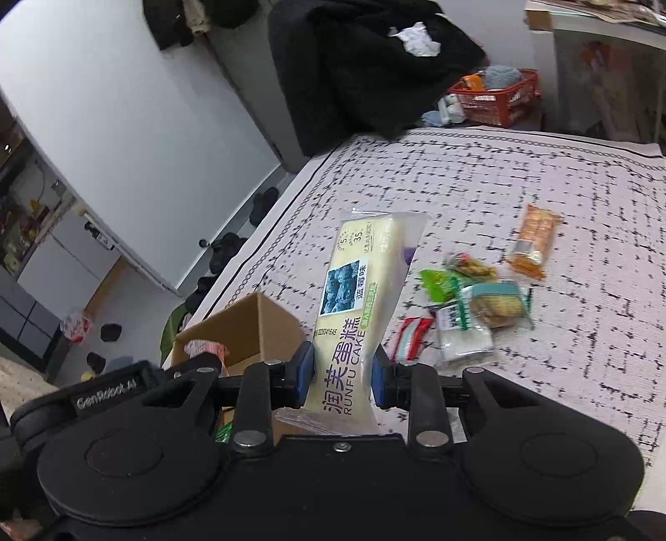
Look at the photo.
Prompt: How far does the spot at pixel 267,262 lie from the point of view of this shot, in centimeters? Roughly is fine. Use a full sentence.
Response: Along the camera's viewing axis, the spot at pixel 267,262 is 51cm out.

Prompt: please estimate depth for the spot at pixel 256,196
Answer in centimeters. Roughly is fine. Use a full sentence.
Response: The distance from the camera to the spot at pixel 256,196 is 154cm.

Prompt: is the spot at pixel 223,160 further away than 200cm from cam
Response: No.

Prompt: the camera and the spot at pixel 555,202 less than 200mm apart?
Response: No.

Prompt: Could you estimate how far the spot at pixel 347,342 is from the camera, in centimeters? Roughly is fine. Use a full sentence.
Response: In camera coordinates, the spot at pixel 347,342 has a depth of 13cm.

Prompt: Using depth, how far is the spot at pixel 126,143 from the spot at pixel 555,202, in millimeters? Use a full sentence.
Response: The estimated distance from the spot at pixel 555,202 to the spot at pixel 126,143 is 1450mm.

